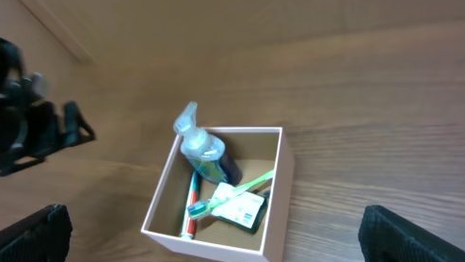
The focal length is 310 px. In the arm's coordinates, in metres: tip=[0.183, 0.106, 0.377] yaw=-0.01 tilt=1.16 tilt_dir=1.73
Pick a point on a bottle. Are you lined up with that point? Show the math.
Bottle: at (203, 146)
Going straight down, the gripper lands: below the picture
Gap right in the picture ~ -0.127 m
Gap up in the picture ~ 0.235 m
Picture right, in the arm's axes = (cos(yaw), sin(yaw)) = (cos(-0.01), sin(-0.01)) = (1.000, -0.010)
Picture up, in the arm's axes = (-sin(yaw), cos(yaw)) = (0.010, 1.000)
Move = gap right * picture right + gap up * picture up = -0.127 * (1.000, -0.010) + 0.235 * (0.010, 1.000) = (-0.125, 0.236) m
Goal = tip + move = (0.183, 0.106) + (-0.125, 0.236) = (0.058, 0.342) m
Distance to move = sqrt((-0.125)**2 + 0.236**2) = 0.267 m
Lined up (within 0.02 m)? 0.267 >= 0.02, so no
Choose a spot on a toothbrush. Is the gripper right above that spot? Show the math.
Toothbrush: at (200, 209)
Going straight down, the gripper lands: below the picture
Gap right in the picture ~ -0.161 m
Gap up in the picture ~ 0.164 m
Picture right, in the arm's axes = (cos(yaw), sin(yaw)) = (cos(-0.01), sin(-0.01)) = (1.000, -0.010)
Picture up, in the arm's axes = (-sin(yaw), cos(yaw)) = (0.010, 1.000)
Move = gap right * picture right + gap up * picture up = -0.161 * (1.000, -0.010) + 0.164 * (0.010, 1.000) = (-0.159, 0.166) m
Goal = tip + move = (0.183, 0.106) + (-0.159, 0.166) = (0.024, 0.272) m
Distance to move = sqrt((-0.159)**2 + 0.166**2) = 0.230 m
Lined up (within 0.02 m)? 0.230 >= 0.02, so no
